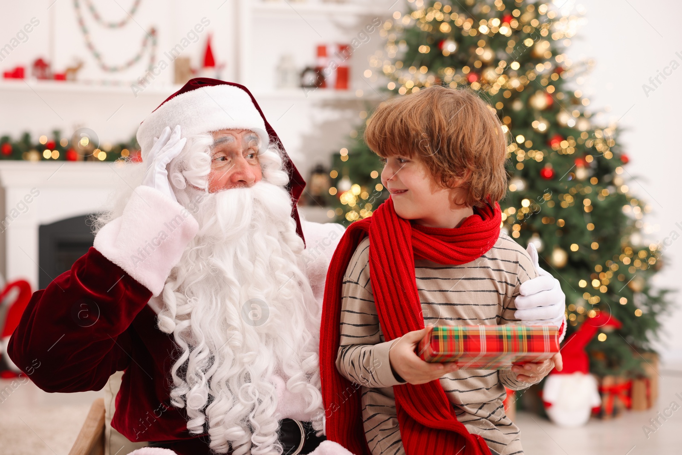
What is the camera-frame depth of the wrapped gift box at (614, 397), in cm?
331.2
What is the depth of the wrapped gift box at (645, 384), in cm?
341.4
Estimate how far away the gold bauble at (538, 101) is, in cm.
319.3
